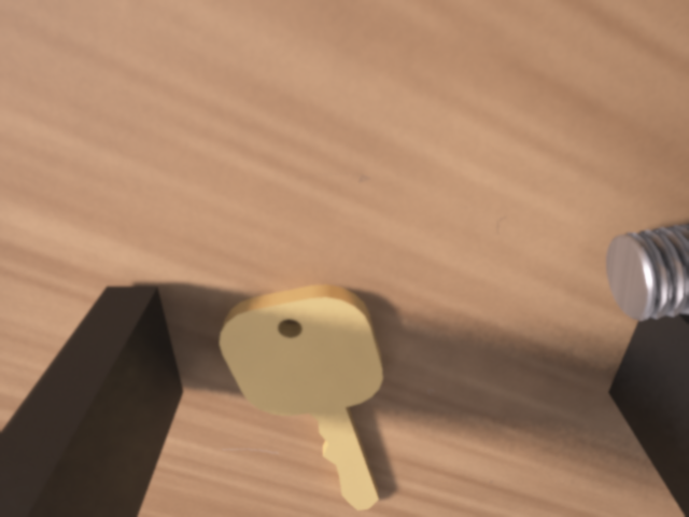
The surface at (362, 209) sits 6.9 centimeters from the camera.
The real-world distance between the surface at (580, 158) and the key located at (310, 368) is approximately 5.2 centimeters.
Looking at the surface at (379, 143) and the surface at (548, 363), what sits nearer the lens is the surface at (379, 143).
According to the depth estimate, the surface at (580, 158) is 6.5 centimeters from the camera.
